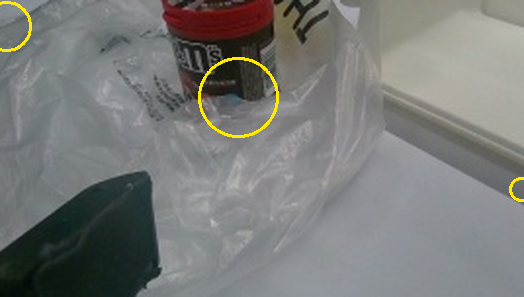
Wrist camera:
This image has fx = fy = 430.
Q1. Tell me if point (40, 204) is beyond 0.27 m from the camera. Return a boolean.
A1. false

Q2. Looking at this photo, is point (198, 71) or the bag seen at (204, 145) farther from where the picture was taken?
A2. point (198, 71)

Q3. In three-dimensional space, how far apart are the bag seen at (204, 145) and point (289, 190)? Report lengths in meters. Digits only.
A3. 0.054

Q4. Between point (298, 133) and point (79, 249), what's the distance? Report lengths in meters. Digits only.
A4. 0.150

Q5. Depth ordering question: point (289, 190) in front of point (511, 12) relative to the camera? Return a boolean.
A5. true

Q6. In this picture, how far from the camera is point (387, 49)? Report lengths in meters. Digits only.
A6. 0.326

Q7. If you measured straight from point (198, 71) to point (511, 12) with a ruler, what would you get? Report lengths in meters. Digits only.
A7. 0.282

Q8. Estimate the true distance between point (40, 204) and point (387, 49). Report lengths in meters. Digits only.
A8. 0.254

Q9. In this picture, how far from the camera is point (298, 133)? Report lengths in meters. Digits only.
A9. 0.208

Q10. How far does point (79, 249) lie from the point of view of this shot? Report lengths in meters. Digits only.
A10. 0.067

